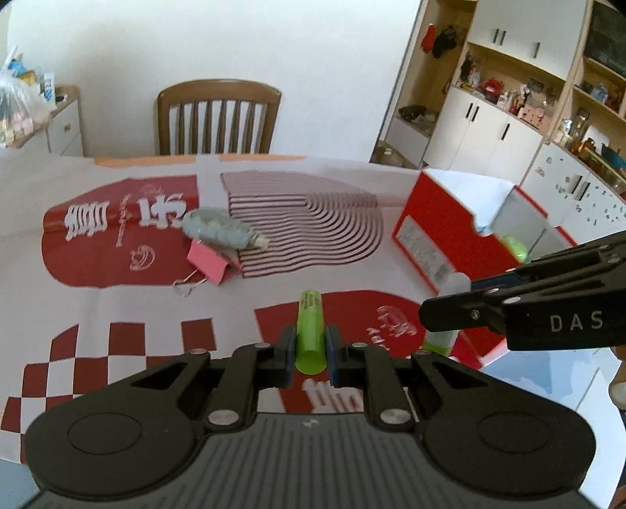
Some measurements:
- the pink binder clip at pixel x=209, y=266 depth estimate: 0.27 m.
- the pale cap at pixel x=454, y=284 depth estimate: 0.15 m.
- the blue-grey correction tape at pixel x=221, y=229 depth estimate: 0.30 m.
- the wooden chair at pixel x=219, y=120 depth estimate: 0.98 m.
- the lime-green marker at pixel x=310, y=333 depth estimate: 0.14 m.
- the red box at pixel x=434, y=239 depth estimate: 0.32 m.
